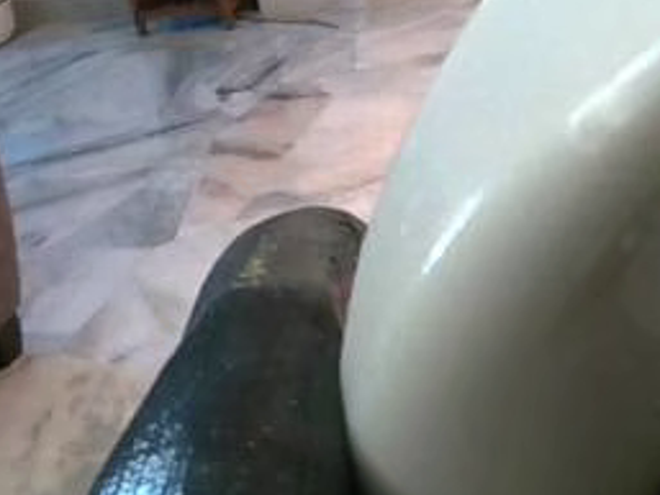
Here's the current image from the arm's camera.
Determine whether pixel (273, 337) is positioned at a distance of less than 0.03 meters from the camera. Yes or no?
No
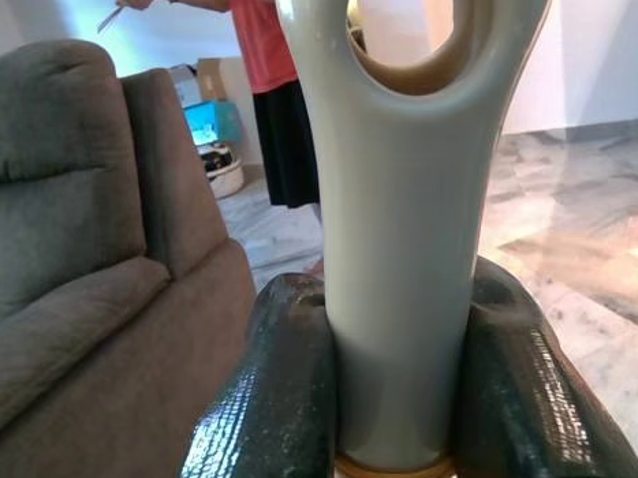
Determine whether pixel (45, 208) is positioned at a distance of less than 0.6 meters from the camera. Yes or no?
No
